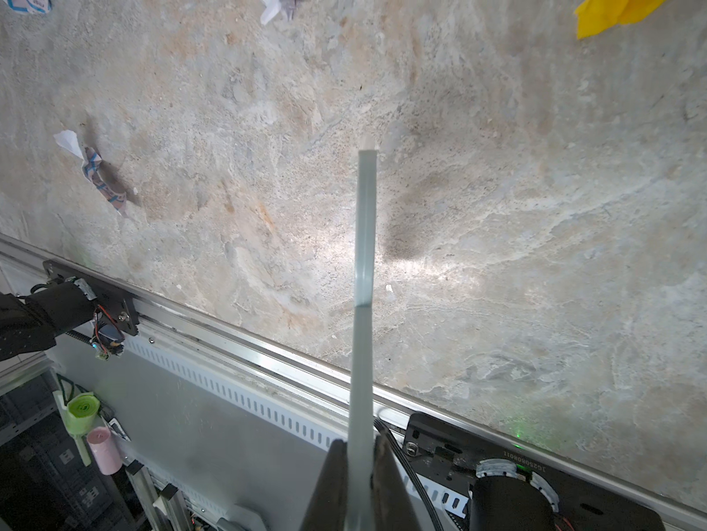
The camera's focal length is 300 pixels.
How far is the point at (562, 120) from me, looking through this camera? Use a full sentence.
In this image, the depth of the point at (562, 120) is roughly 17.0 centimeters.
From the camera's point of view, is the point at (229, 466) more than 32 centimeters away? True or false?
true
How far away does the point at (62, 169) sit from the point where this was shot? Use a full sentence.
The camera is separated from the point at (62, 169) by 38.3 centimeters.
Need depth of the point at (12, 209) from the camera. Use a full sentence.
The camera sees the point at (12, 209) at a depth of 47.9 centimeters.
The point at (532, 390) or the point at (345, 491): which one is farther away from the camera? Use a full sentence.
Of the point at (532, 390) and the point at (345, 491), the more remote from the camera is the point at (532, 390).
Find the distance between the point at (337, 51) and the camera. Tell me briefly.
The point at (337, 51) sits 20.5 centimeters from the camera.
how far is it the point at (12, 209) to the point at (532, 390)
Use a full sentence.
A string stretched from the point at (12, 209) to the point at (532, 390) would measure 75.0 centimeters.
